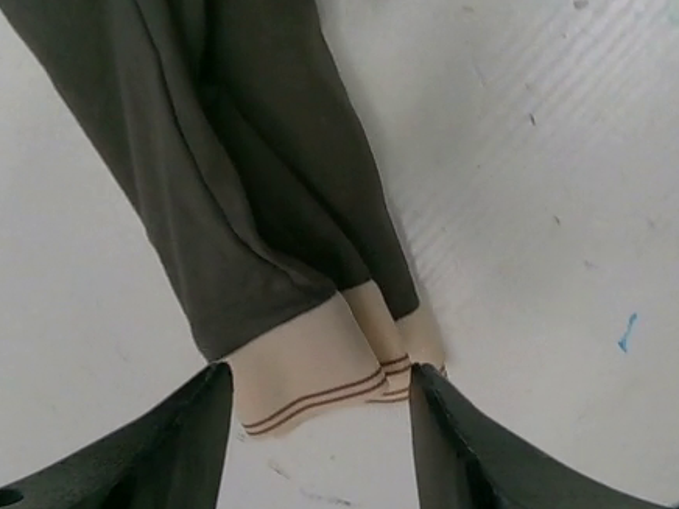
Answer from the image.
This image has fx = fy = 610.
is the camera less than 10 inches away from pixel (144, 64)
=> yes
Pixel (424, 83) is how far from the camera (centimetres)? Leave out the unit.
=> 19.8
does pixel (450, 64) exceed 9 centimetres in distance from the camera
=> yes
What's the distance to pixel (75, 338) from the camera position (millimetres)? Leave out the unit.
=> 254
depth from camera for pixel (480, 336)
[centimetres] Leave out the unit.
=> 23.1
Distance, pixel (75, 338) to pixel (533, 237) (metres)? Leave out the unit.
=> 0.188
